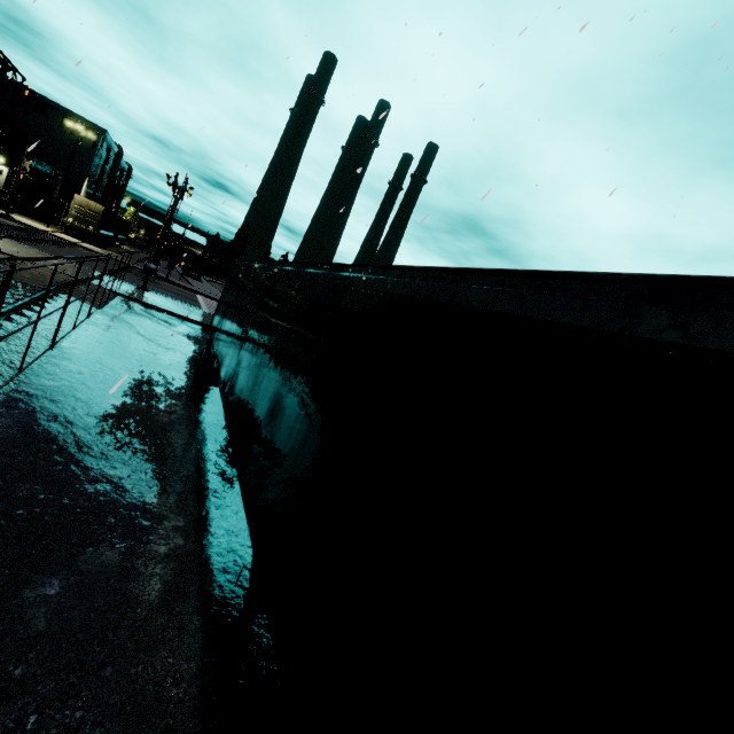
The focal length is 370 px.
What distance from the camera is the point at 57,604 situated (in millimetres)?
3428

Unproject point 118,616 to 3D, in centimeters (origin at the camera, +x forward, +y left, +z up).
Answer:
(356, 241, -242)

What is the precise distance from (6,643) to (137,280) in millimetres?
30041

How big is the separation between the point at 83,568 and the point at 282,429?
8.49 feet

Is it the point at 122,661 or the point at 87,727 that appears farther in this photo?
the point at 122,661

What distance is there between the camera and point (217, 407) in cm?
999

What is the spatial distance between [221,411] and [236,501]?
421 cm

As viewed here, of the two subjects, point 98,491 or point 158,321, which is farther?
point 158,321

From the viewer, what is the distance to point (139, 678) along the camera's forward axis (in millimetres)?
3135

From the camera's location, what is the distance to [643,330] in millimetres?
1239

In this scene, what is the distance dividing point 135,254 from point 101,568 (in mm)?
64287

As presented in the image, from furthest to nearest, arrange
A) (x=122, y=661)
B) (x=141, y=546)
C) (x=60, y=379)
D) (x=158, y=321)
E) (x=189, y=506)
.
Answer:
1. (x=158, y=321)
2. (x=60, y=379)
3. (x=189, y=506)
4. (x=141, y=546)
5. (x=122, y=661)

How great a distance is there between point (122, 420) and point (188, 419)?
1.55 meters

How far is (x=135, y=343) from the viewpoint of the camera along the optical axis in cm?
1209

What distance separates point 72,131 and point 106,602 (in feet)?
252

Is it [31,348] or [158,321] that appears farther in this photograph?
[158,321]

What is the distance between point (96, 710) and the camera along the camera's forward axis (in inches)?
111

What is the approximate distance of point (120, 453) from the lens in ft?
20.1

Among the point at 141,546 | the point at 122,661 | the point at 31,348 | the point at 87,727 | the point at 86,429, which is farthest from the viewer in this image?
the point at 31,348

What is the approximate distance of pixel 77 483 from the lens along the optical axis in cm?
504

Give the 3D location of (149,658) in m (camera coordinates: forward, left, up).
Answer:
(3.31, 1.96, -2.64)

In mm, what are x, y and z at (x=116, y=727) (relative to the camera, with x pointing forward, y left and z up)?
(2766, 1888, -2718)

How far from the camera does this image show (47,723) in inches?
104
